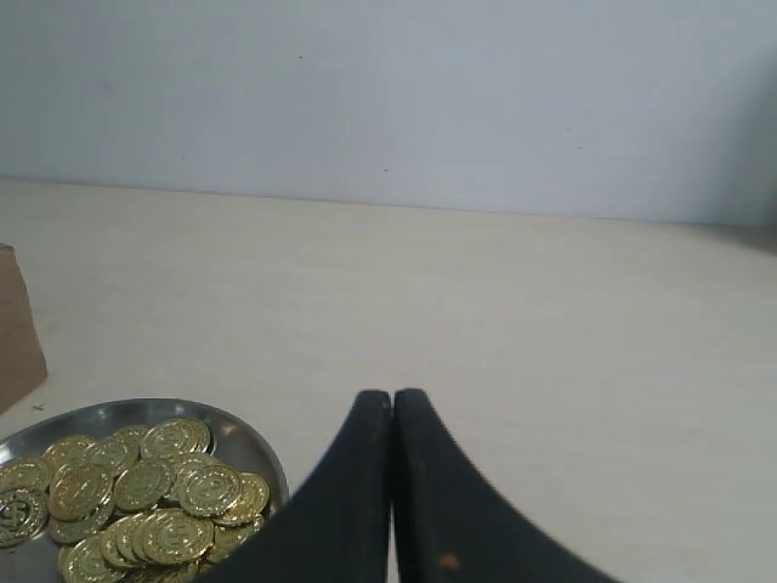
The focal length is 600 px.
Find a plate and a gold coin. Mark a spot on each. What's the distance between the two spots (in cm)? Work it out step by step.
Plate: pixel (238, 454), depth ~ 35.7 cm
Gold coin: pixel (209, 492), depth ~ 32.7 cm
Offset across the image ~ 1.4 cm
Depth offset = 35.7 - 32.7 = 3.0 cm
Total distance = sqrt(offset across the image**2 + depth offset**2) = sqrt(1.4**2 + 3.0**2) = 3.3 cm
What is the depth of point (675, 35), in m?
0.588
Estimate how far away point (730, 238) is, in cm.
65.5
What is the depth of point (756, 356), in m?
0.472
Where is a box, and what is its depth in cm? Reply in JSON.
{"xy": [22, 363], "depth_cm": 41.6}
